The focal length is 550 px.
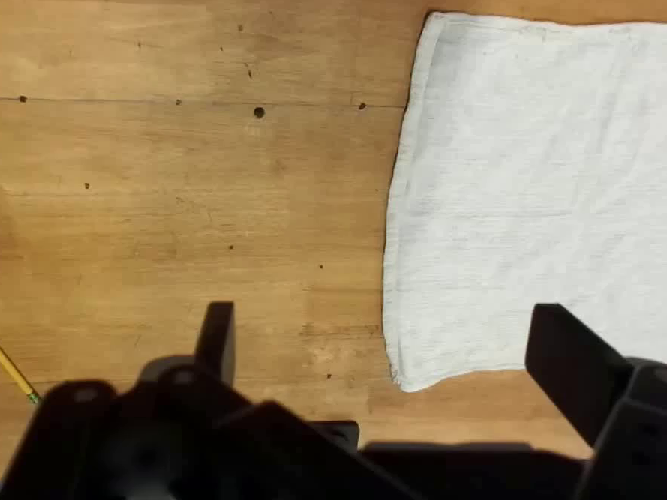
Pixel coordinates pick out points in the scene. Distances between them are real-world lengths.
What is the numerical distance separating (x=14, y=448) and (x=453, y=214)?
21.99 inches

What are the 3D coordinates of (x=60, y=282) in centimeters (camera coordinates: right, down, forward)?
(-26.9, 3.3, 52.0)

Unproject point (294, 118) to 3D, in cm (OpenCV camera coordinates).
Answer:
(-3.5, -11.6, 48.2)

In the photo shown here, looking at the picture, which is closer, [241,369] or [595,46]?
[595,46]

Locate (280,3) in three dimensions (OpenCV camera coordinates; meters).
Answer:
(-0.043, -0.197, 0.436)

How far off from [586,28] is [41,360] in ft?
1.998

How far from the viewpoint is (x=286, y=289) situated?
1.843ft

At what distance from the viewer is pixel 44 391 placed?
1.895 feet

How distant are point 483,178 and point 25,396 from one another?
0.532 m

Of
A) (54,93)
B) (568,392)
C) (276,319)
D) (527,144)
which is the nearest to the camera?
(568,392)

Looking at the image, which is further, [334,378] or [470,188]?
[334,378]

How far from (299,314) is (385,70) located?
257 millimetres

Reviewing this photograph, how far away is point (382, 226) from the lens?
0.546 metres

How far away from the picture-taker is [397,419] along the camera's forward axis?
26.41 inches

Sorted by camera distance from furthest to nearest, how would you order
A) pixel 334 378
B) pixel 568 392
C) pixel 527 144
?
pixel 334 378
pixel 527 144
pixel 568 392

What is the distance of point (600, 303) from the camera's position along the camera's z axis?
0.633 meters

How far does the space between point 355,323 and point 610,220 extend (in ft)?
0.909

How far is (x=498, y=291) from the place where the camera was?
0.604 metres

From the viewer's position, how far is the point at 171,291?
1.779 feet

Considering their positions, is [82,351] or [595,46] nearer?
[595,46]

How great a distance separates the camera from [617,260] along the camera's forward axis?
61.0 cm

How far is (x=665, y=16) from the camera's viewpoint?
497 mm

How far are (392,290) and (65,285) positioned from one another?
0.330 metres
